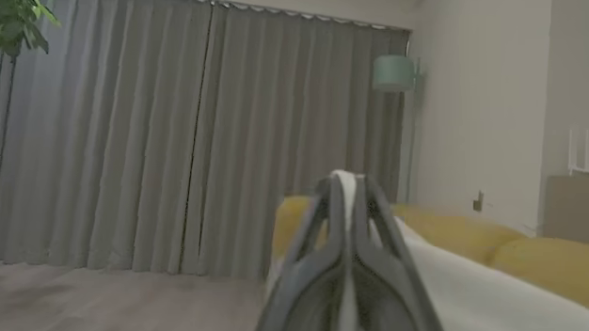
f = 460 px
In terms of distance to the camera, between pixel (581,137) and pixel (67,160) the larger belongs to pixel (67,160).
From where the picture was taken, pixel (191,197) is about 3.41m away.
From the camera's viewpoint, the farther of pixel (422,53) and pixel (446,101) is pixel (422,53).
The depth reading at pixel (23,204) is 3.33m.
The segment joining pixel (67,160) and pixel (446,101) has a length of 2.61m.
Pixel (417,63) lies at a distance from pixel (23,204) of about 2.94m.
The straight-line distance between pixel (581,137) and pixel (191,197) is 2.57m.
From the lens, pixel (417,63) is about 3.31m away.
